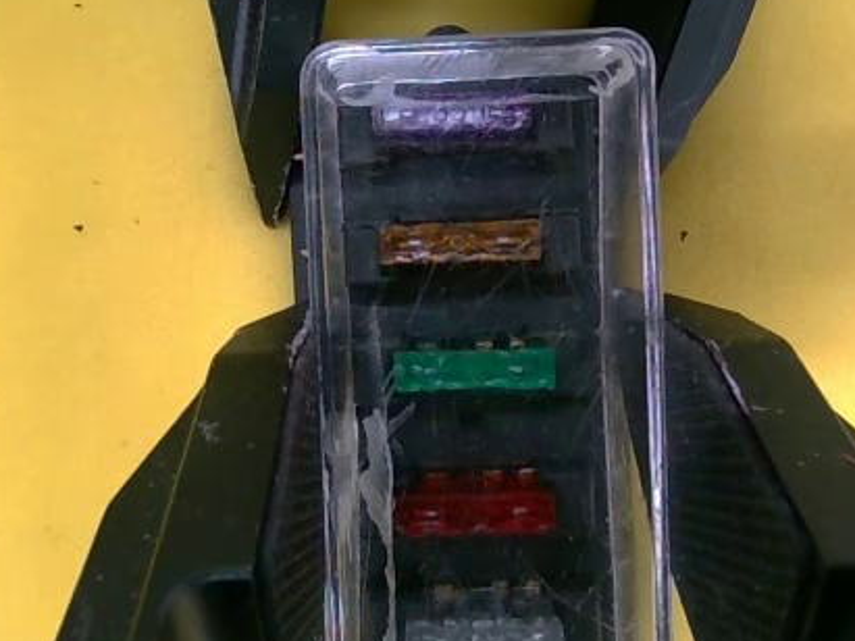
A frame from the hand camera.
<question>What's the span of the red fuse seen at (491, 502) along its longest direction? [m]</question>
<answer>0.018 m.</answer>
<question>Could you estimate how far the red fuse seen at (491, 502) is from the camera? [m]</question>
<answer>0.092 m.</answer>
<question>need distance the green fuse seen at (500, 369) to the red fuse seen at (491, 502)
[m]</question>
<answer>0.015 m.</answer>
